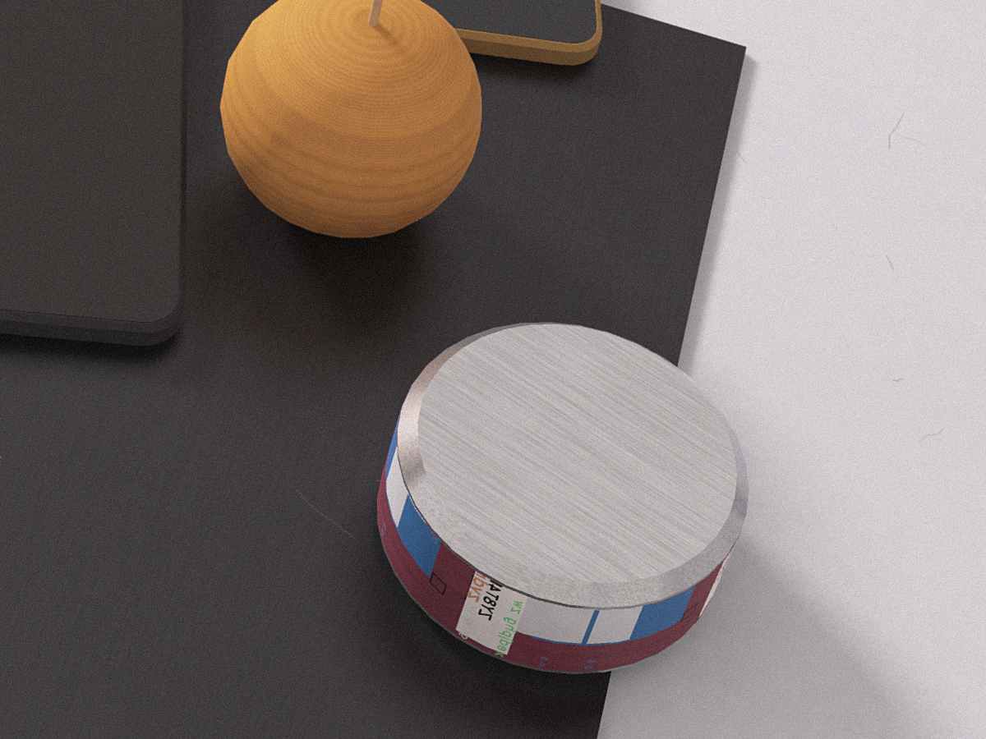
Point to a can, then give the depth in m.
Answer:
[560,497], 0.706 m

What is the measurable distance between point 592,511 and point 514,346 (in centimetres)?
5.0

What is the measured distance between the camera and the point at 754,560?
0.755m

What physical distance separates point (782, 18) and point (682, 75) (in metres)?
0.046

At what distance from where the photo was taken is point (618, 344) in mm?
741

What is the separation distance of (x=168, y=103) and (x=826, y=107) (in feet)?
0.629

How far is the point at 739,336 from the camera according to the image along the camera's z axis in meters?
0.803

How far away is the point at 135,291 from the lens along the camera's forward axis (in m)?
0.755

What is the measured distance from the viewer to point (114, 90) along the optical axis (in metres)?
0.798

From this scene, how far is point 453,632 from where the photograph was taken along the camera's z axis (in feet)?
2.337

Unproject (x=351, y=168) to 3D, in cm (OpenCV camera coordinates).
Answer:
(-3.5, -4.9, 75.1)

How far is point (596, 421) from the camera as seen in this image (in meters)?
0.723

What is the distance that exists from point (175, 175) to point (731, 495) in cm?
17.2

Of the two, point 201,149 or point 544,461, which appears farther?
point 201,149

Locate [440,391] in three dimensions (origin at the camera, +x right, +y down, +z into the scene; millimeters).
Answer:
(-12, 5, 719)

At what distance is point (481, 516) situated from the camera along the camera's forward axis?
0.698 m

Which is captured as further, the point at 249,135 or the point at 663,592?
the point at 249,135

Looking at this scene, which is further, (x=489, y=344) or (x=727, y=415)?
(x=727, y=415)
